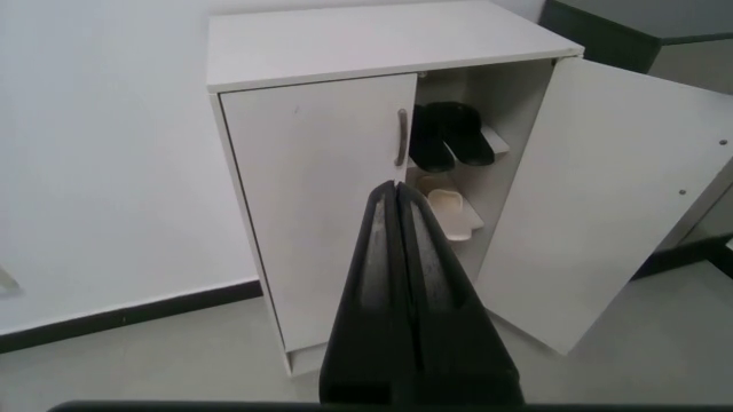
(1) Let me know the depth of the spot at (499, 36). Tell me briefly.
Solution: The spot at (499, 36) lies at roughly 524 millimetres from the camera.
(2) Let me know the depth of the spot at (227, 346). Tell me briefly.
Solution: The spot at (227, 346) lies at roughly 977 millimetres from the camera.
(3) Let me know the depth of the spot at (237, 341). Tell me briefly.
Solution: The spot at (237, 341) lies at roughly 986 millimetres from the camera.
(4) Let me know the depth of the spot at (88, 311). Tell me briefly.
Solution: The spot at (88, 311) lies at roughly 941 millimetres from the camera.
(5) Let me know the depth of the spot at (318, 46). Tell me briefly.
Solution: The spot at (318, 46) lies at roughly 474 millimetres from the camera.
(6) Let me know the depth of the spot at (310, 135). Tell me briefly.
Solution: The spot at (310, 135) lies at roughly 470 millimetres from the camera.
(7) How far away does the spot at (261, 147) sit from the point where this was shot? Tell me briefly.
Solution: The range from the camera to the spot at (261, 147) is 457 millimetres.
